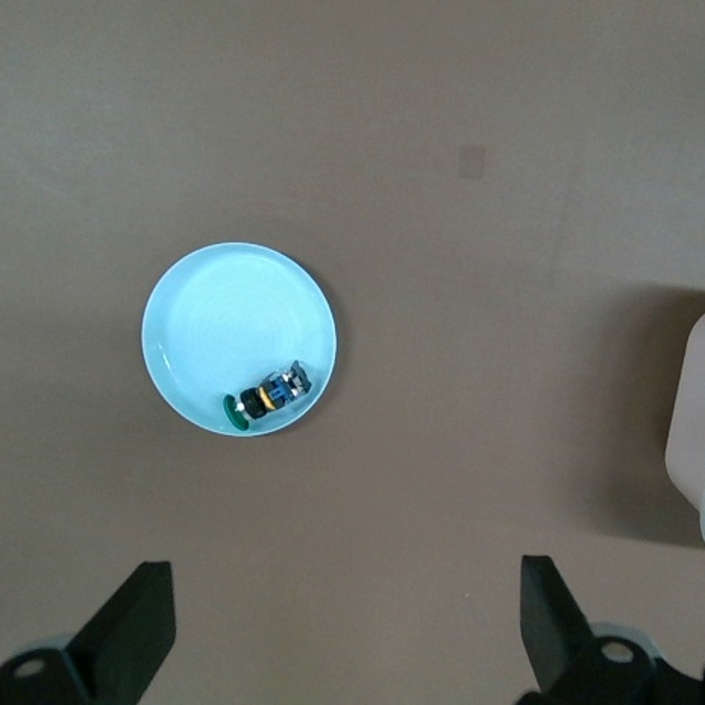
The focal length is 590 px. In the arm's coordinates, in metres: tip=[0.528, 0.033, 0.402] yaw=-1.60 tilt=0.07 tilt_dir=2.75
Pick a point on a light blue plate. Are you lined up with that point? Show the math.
Light blue plate: at (234, 311)
Going straight down, the gripper lands at: (388, 345)
Gap right in the image ≈ -0.149 m
Gap up in the image ≈ 0.035 m
Image right, in the arm's axes = (cos(yaw), sin(yaw)) = (cos(-1.60), sin(-1.60)) = (-0.029, -1.000)
Image up, in the arm's axes = (-sin(yaw), cos(yaw)) = (1.000, -0.029)
Move = gap right * image right + gap up * image up = -0.149 * (-0.029, -1.000) + 0.035 * (1.000, -0.029) = (0.039, 0.148) m
New position = tip + move = (0.528, 0.033) + (0.039, 0.148) = (0.567, 0.181) m
Distance to move = sqrt(0.039^2 + 0.148^2) = 0.153 m
Lined up (within 0.02 m)? 0.153 >= 0.02, so no
